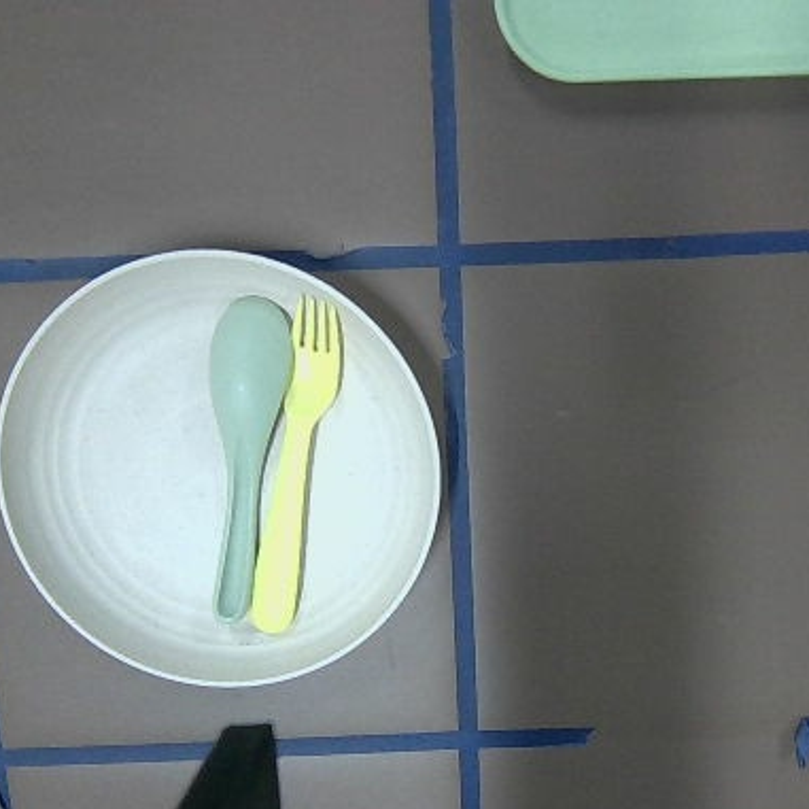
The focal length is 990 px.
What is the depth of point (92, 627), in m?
0.471
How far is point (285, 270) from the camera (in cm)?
42.6
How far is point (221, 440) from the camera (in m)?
0.457
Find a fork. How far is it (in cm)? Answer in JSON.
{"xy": [296, 478], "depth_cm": 45.6}
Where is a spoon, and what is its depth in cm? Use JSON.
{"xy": [245, 446], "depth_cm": 46.0}
